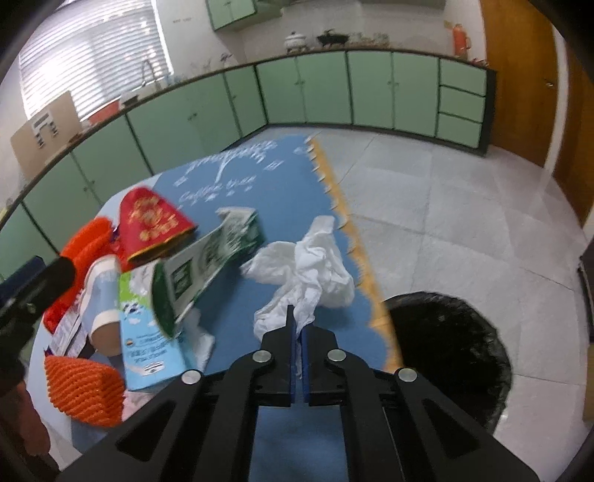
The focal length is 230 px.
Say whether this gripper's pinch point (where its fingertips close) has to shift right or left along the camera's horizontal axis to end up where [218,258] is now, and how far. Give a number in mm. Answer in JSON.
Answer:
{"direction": "left", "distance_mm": 65}

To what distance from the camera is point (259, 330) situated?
122mm

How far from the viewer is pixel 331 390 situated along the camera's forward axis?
0.064 meters

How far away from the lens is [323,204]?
0.864ft

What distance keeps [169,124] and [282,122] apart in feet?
3.948

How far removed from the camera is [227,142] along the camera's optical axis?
1796 millimetres

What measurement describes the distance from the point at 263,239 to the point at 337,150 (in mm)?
1509

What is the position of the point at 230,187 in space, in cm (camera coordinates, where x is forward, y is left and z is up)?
(32.0, 10.0, 9.7)

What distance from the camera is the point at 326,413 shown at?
115mm

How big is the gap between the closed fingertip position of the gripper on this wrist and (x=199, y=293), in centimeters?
7.7

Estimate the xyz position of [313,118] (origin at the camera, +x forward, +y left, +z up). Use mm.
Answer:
(1893, -150, 1277)

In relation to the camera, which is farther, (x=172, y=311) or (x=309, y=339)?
(x=172, y=311)

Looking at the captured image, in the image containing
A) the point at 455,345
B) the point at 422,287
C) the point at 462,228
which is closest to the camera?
the point at 455,345

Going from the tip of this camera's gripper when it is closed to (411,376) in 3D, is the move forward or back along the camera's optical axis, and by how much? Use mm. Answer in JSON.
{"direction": "back", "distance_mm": 68}

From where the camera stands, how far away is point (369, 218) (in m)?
0.980

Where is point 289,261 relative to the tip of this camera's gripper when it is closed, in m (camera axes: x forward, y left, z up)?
(0.012, 0.006, 0.031)

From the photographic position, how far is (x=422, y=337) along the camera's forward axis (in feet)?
1.303

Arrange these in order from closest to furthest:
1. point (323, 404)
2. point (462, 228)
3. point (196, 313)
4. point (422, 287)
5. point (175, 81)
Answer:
point (323, 404) → point (196, 313) → point (422, 287) → point (462, 228) → point (175, 81)

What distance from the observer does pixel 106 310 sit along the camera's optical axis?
0.440 ft

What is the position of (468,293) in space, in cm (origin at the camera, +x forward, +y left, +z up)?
(64.3, -61.6, -14.8)

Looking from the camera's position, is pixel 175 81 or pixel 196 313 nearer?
pixel 196 313

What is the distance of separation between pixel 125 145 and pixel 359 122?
1.835m

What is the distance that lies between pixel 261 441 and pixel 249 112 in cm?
236.6

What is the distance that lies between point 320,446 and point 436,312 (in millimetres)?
355

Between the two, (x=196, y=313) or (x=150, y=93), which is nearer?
(x=196, y=313)

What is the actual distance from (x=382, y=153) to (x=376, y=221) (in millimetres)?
746

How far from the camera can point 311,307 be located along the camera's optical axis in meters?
0.108
